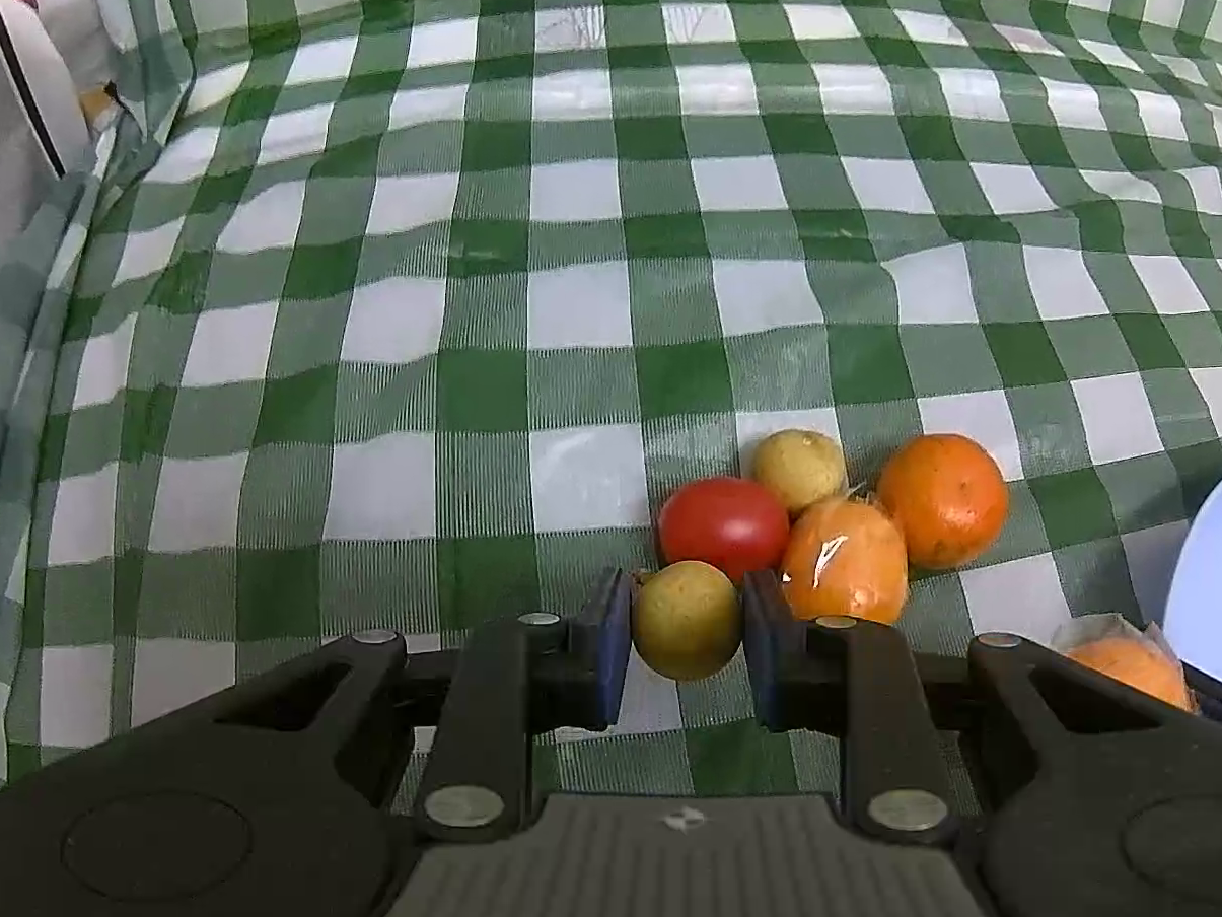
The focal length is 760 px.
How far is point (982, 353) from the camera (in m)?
0.244
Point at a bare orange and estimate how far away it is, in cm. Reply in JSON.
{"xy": [946, 499], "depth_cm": 19.4}
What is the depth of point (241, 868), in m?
0.044
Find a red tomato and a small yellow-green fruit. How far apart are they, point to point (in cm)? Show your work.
Red tomato: pixel (721, 524), depth ≈ 18.7 cm
Small yellow-green fruit: pixel (687, 618), depth ≈ 13.4 cm
Difference across the image ≈ 1.2 cm
Depth difference = 18.7 - 13.4 = 5.3 cm
Distance = √(difference across the image² + depth difference²) = √(1.2² + 5.3²) = 5.4 cm
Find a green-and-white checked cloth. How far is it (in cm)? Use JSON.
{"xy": [611, 235], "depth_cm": 25.5}
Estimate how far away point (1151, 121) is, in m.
0.323
